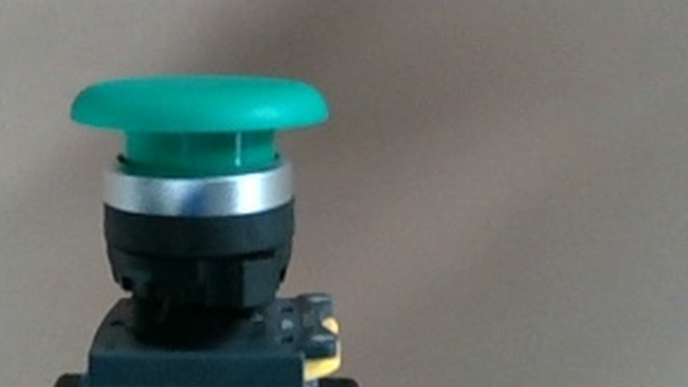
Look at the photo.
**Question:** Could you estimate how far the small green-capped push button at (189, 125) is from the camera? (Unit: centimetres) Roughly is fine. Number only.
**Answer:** 13

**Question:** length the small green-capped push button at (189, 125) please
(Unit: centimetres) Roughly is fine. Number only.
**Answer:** 3

